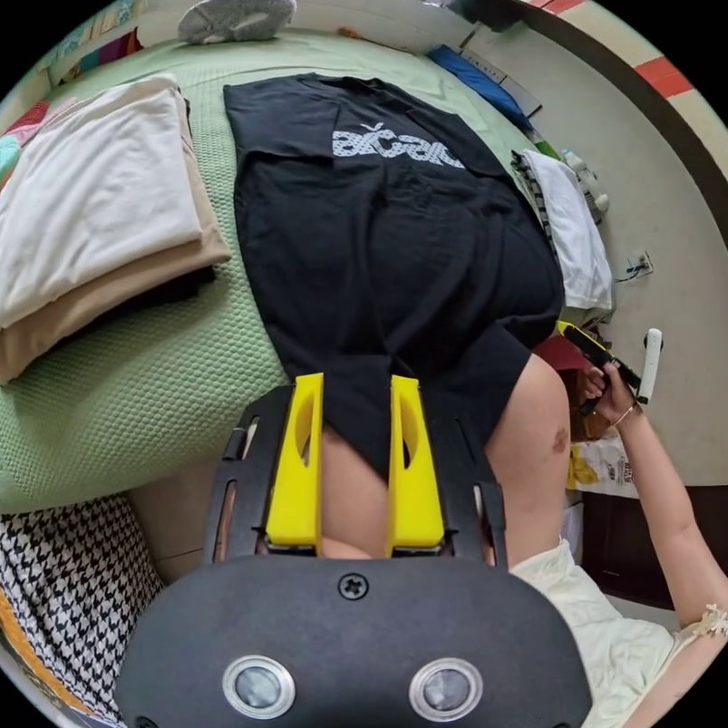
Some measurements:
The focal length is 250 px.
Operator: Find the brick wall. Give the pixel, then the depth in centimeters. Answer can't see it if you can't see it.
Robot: can't see it
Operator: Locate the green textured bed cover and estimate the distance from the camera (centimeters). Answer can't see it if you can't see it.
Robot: <145, 386>, 21.3 centimetres
